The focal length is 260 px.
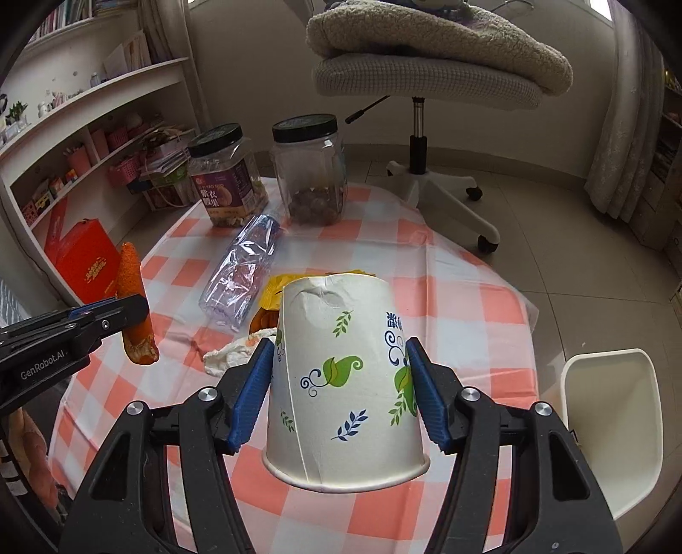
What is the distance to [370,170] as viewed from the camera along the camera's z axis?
1.121 m

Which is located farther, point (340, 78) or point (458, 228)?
point (458, 228)

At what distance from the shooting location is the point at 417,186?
2.297ft

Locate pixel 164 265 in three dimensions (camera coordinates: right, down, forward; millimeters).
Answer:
(-311, -23, 390)

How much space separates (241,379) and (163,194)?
1.417m

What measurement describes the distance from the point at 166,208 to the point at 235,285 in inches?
50.35

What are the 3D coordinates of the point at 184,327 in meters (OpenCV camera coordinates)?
(-0.203, 0.063, 0.295)

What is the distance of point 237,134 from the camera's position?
0.339 meters

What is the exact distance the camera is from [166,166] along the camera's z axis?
918mm

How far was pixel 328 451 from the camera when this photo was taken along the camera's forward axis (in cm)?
7.4

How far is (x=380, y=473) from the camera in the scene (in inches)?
2.73

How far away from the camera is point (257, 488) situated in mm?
166

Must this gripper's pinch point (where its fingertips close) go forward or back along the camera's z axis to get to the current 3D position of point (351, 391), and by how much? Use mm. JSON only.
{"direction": "back", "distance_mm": 45}

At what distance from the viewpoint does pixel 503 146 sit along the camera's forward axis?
95.9 centimetres

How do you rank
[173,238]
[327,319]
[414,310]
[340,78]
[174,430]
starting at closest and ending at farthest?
[174,430] < [327,319] < [414,310] < [340,78] < [173,238]

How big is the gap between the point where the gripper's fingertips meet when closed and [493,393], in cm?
17.7

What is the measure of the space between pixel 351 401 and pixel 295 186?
33.1 centimetres

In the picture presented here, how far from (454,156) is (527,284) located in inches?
29.86

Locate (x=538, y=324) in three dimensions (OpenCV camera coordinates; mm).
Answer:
(492, 115, 510)

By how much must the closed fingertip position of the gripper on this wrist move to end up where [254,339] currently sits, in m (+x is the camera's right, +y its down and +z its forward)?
(-0.086, 0.023, 0.115)

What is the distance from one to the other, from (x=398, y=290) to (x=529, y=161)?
123.6 cm

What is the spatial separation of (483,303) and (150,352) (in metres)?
0.327

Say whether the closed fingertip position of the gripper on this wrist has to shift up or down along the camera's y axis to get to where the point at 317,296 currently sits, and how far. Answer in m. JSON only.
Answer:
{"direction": "up", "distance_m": 0.029}

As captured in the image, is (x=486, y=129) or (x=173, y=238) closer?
(x=173, y=238)

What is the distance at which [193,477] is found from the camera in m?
0.041

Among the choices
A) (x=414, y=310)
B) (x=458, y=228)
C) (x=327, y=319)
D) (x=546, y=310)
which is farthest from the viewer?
(x=458, y=228)

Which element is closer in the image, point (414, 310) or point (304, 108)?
point (414, 310)
